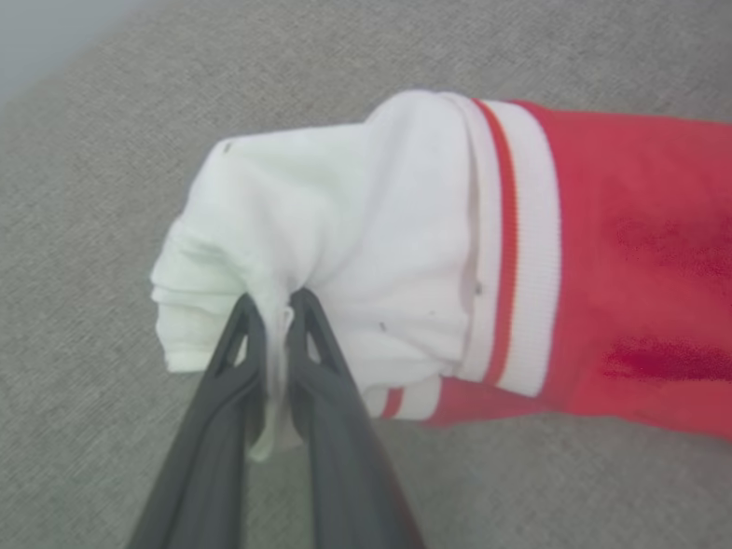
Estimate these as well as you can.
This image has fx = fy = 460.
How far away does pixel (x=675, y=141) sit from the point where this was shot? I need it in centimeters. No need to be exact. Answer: 13
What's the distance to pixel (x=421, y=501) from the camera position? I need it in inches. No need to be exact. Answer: 6
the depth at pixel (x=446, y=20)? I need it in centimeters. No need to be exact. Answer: 21
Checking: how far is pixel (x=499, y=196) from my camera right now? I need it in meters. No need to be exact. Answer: 0.10
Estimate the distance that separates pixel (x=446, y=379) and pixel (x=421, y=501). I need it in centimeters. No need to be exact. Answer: 5
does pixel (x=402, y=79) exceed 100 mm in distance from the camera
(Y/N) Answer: Y.
